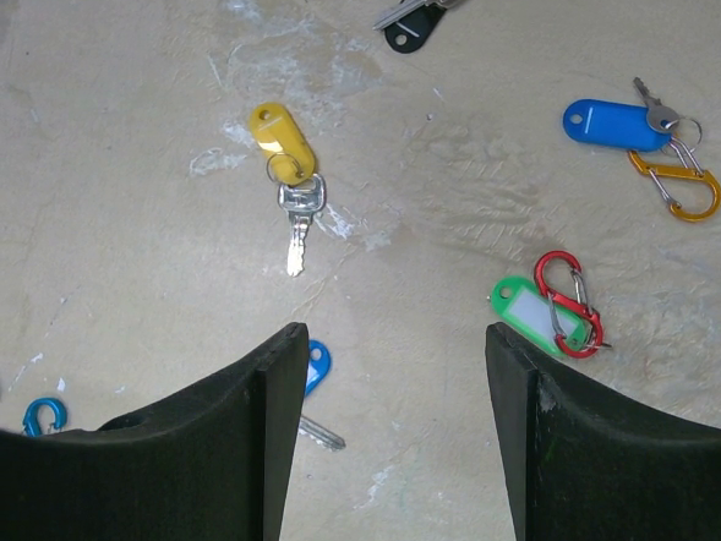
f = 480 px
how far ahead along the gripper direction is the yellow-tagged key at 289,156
0.121 m
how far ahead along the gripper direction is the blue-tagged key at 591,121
0.120 m
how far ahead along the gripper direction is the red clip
0.049 m
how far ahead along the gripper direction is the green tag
0.055 m
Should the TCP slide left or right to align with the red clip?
right
